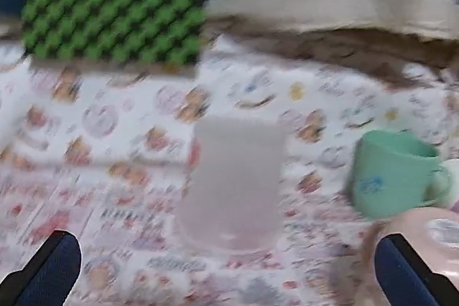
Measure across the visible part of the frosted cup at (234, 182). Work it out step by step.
Actual span ≈ 7.8 cm
Opposite edges: (187, 179), (282, 185)
Apparent span = sqrt((282 - 187)^2 + (185 - 179)^2) = 95 px
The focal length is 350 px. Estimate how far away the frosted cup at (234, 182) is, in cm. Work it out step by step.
Depth = focal length * actual span / apparent span = 350 * 7.8 / 95 = 28.7 cm
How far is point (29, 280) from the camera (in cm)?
7.4
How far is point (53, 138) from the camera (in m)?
0.336
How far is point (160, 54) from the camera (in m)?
0.309
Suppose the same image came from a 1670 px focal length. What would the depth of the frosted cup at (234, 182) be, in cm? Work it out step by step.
Depth = focal length * actual span / apparent span = 1670 * 7.8 / 95 = 137.1 cm
